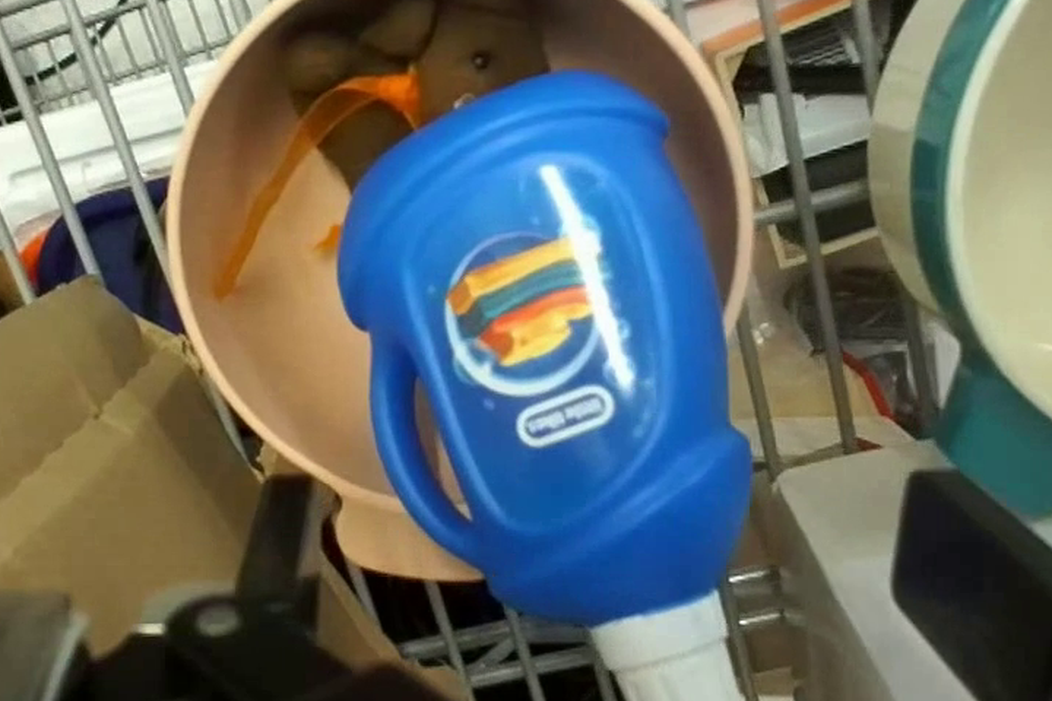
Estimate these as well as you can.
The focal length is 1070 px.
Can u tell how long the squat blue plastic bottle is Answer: Around 11.7 cm long.
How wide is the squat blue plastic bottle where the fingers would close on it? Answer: It measures about 7.0 cm.
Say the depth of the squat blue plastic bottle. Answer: Close to 19.4 cm.
